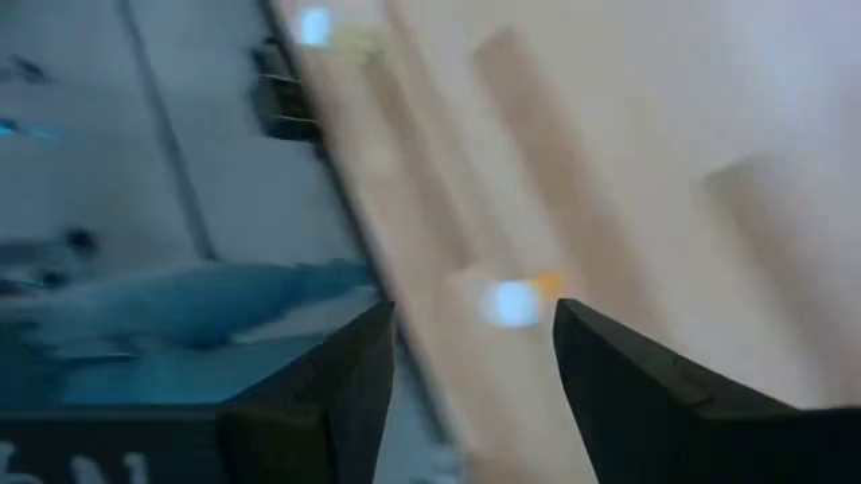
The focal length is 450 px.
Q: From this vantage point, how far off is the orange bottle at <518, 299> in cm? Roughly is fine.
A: It's about 26 cm away.
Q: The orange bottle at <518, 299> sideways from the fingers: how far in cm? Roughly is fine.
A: Probably 4 cm to the right.
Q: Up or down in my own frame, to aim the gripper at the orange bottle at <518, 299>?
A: Move the gripper down.
